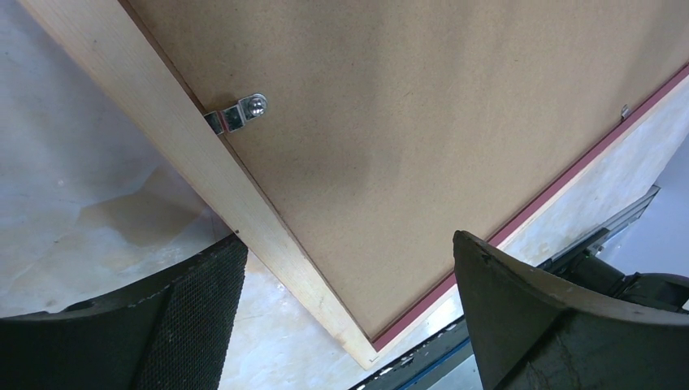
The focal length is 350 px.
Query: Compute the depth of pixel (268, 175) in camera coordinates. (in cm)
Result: Pixel (268, 175) sits about 13.7 cm away.
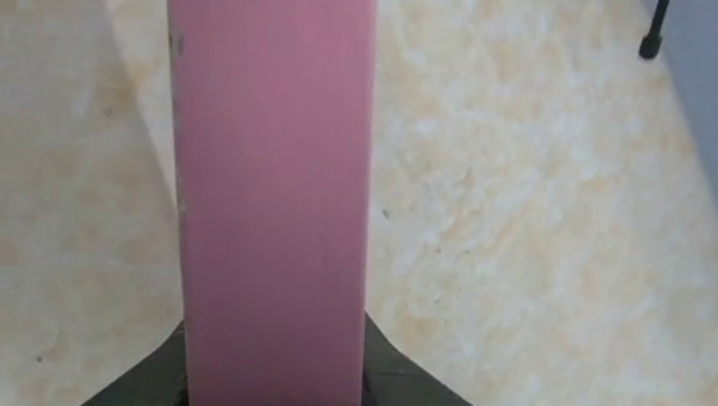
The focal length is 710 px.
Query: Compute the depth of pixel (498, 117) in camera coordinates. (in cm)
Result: Pixel (498, 117) sits about 63.4 cm away.
